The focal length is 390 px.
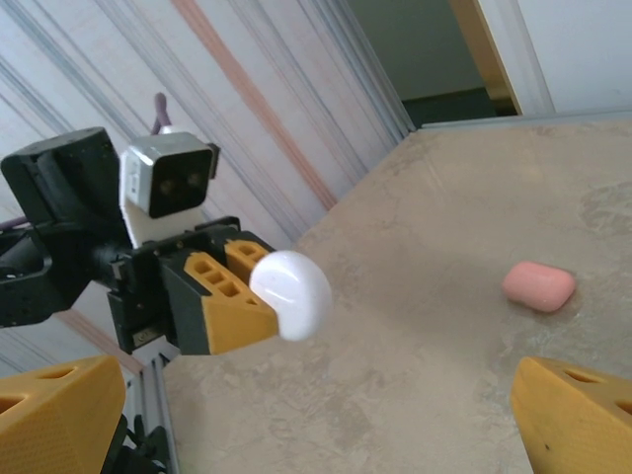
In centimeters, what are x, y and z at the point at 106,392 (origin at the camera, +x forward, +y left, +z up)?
(8.8, 4.9, -3.6)

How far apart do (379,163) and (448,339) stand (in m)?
0.511

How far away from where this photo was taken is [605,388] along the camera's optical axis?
2.93 inches

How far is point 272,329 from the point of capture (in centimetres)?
20.1

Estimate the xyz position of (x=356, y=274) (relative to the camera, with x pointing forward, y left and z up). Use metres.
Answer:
(0.580, -0.059, -0.057)

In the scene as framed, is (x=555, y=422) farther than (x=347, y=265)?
No

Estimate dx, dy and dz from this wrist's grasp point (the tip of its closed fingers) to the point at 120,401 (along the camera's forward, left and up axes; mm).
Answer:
(2, 50, -6)

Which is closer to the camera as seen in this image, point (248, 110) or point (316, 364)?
point (316, 364)

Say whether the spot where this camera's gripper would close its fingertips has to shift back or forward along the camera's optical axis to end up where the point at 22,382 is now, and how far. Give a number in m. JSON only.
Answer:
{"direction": "back", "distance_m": 0.017}

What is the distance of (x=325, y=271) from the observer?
64.1 cm

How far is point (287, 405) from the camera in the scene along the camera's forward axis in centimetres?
46.2

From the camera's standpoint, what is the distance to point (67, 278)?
0.288 m

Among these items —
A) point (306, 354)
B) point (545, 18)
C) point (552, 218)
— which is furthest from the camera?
point (545, 18)

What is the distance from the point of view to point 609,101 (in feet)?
1.970

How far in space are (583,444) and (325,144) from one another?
2.665 feet

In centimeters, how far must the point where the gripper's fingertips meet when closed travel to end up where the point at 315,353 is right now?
42.6

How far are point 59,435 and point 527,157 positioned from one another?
23.94 inches

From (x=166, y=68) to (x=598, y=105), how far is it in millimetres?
736

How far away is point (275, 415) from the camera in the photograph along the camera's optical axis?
0.464 meters

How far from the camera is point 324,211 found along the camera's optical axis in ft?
2.870

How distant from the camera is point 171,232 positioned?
245mm

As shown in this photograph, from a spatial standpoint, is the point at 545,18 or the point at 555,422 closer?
the point at 555,422

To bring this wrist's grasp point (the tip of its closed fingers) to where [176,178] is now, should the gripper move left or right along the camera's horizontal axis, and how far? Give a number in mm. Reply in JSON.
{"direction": "left", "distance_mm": 80}

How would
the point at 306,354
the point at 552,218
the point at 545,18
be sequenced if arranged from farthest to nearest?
the point at 545,18 > the point at 306,354 > the point at 552,218

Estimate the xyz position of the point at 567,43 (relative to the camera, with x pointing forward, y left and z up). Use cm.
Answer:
(58.7, -38.3, 29.5)

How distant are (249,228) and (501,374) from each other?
575 mm

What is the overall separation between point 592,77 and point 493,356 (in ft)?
1.660
